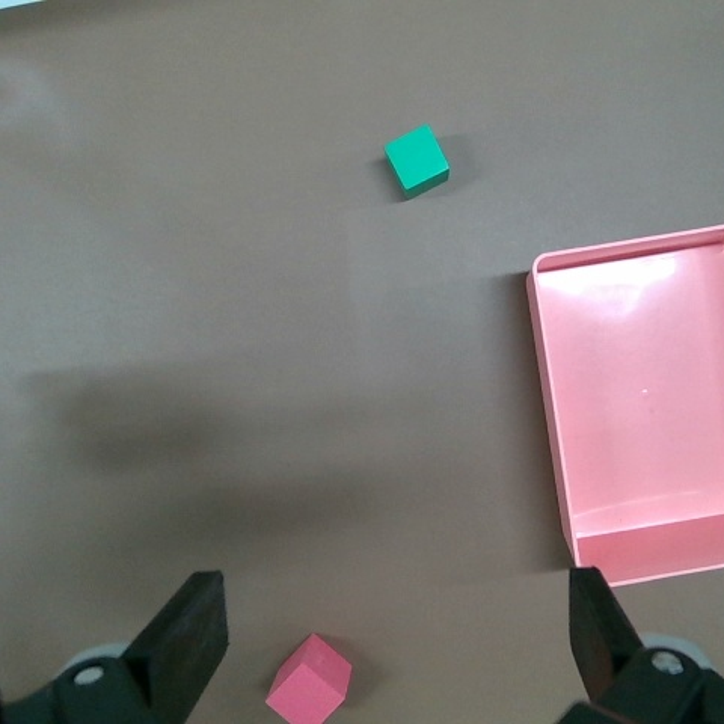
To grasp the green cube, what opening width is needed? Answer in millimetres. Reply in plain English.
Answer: Roughly 50mm.
